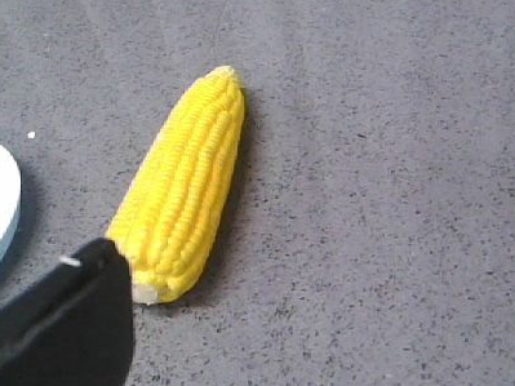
Prompt: I want to know how far the corn @ <163, 229> is from the camera. I need it in meters.
Response: ~0.305 m

Prompt: Do I correct left or right to get aligned with the corn @ <163, 229>?
Response: left

